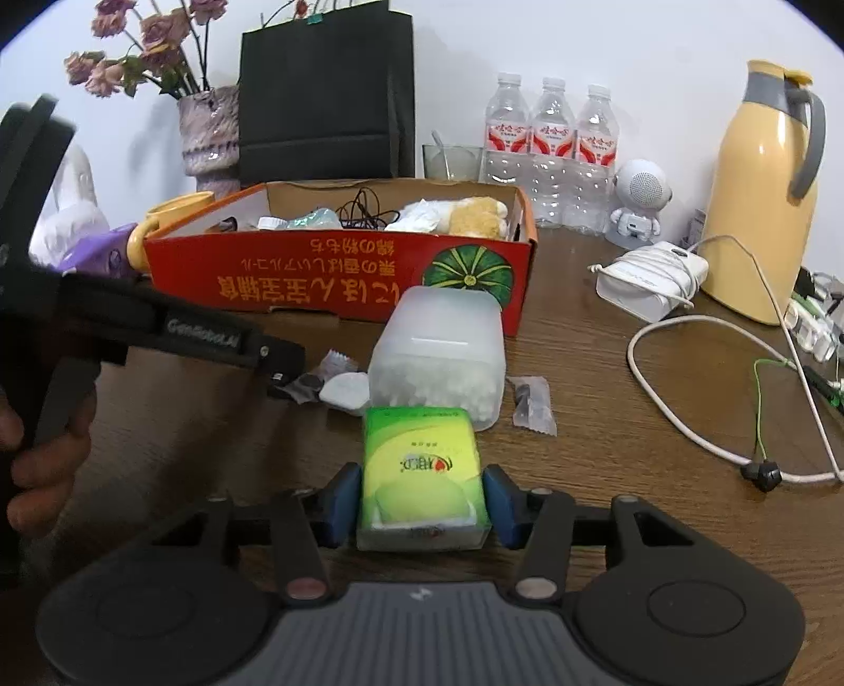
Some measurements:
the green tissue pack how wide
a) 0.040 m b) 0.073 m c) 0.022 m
a
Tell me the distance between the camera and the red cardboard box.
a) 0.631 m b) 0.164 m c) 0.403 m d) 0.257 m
d
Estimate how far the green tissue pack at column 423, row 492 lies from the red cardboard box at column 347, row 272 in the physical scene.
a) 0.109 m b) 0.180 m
b
